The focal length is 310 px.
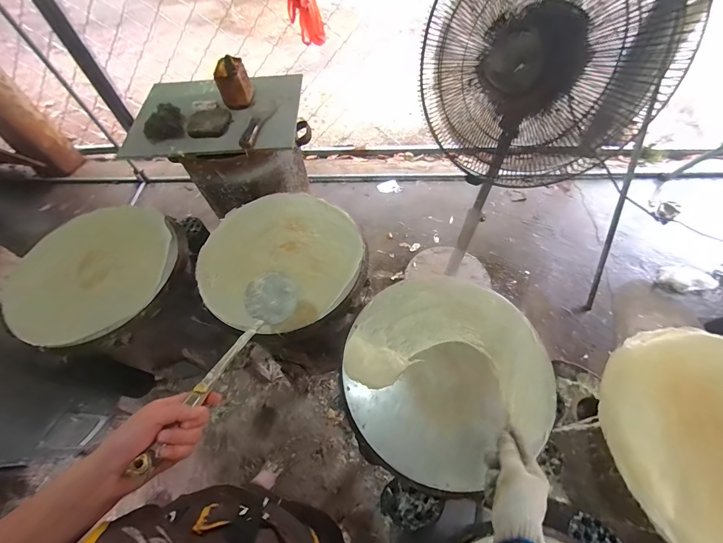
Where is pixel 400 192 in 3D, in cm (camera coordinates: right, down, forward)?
(24.4, -50.0, 197.0)

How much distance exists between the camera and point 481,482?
50.0cm

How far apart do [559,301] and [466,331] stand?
117.9cm

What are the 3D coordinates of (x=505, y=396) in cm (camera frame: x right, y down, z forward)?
(25.6, 22.2, 55.5)

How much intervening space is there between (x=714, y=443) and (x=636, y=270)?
148.1 cm

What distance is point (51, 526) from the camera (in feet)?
0.938

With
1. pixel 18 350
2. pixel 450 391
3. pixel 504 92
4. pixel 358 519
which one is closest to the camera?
pixel 450 391

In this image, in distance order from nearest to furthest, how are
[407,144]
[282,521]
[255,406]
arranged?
[282,521], [255,406], [407,144]

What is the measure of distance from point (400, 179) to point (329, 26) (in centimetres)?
96.7

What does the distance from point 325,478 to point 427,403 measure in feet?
2.874

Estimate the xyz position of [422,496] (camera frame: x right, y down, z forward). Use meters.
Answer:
(0.124, 0.453, 0.631)

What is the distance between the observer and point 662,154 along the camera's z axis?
2081 millimetres

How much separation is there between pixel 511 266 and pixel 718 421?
1201 mm

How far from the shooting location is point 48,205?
2.073 metres

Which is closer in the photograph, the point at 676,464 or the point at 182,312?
the point at 676,464

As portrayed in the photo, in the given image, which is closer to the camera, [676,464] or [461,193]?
[676,464]

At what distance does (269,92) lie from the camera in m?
0.944

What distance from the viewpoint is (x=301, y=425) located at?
126.0 cm

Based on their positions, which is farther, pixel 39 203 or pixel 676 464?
pixel 39 203

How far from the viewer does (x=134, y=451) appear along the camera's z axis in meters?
0.322

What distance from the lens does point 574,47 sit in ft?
1.936

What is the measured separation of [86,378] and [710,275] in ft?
8.961

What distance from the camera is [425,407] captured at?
574 millimetres
